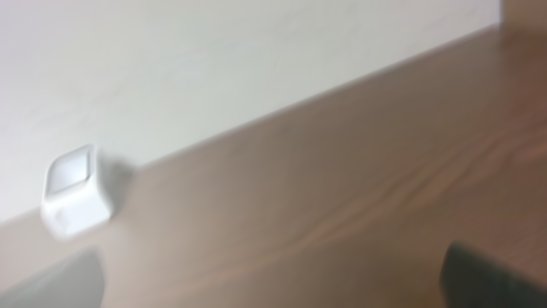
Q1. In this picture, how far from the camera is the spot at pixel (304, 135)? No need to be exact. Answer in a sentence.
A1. Measured from the camera, the spot at pixel (304, 135) is 0.50 m away.

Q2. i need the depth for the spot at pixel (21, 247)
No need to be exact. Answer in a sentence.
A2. Along the camera's viewing axis, the spot at pixel (21, 247) is 0.51 m out.

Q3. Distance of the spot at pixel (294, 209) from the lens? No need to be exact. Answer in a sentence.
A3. The spot at pixel (294, 209) appears at a camera distance of 0.37 m.

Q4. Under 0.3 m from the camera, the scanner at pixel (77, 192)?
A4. nope

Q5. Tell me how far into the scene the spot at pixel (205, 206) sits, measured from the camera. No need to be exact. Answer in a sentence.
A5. The depth of the spot at pixel (205, 206) is 0.43 m.

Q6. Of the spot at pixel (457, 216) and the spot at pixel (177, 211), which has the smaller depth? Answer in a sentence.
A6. Comparing the spot at pixel (457, 216) with the spot at pixel (177, 211), the nearer to the camera is the spot at pixel (457, 216).

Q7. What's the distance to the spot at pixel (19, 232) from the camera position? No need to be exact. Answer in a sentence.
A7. The spot at pixel (19, 232) sits 0.55 m from the camera.

